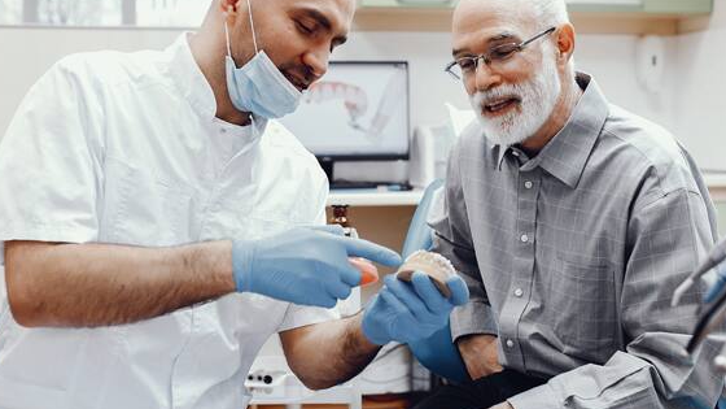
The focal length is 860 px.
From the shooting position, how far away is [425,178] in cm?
313

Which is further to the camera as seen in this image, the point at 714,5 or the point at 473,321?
the point at 714,5

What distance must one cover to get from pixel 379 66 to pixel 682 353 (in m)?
2.14

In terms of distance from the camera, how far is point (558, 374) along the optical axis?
4.79 feet

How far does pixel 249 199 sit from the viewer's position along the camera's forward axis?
1395 mm

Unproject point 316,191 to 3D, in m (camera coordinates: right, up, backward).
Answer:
(-0.08, 0.02, -1.52)

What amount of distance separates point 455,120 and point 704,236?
1.34 m

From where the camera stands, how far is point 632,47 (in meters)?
3.51

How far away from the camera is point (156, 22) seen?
317cm

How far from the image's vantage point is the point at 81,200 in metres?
1.20

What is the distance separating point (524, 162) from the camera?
157 centimetres

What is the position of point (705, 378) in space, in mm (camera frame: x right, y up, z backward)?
(511, -259, -1268)

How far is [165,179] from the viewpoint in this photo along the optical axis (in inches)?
51.5

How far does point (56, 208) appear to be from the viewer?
3.87ft

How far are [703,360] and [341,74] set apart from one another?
2.14 metres

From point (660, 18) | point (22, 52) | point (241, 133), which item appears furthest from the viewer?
point (660, 18)

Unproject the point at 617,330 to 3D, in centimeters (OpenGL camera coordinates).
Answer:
(43, -21, -143)

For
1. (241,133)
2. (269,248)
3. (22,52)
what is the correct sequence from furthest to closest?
(22,52), (241,133), (269,248)

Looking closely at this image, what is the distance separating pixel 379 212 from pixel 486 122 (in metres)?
1.80

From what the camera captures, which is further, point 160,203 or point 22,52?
point 22,52

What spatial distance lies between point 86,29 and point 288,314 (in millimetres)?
1915

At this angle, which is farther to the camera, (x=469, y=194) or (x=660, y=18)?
(x=660, y=18)

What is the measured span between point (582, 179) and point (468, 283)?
35 centimetres
